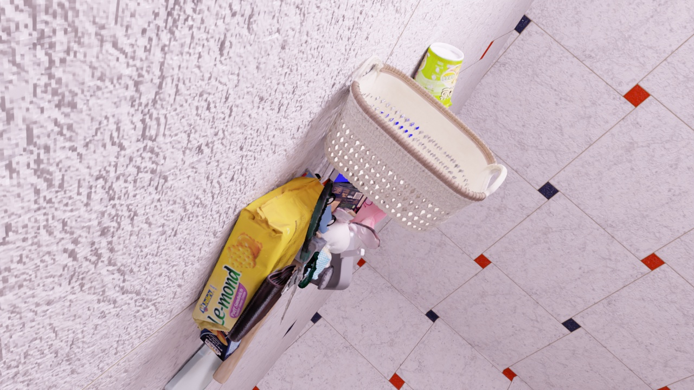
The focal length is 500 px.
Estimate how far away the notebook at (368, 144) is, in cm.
100.0
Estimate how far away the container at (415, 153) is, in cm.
71.9
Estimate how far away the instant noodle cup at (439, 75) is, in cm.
100.4
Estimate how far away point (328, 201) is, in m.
0.797
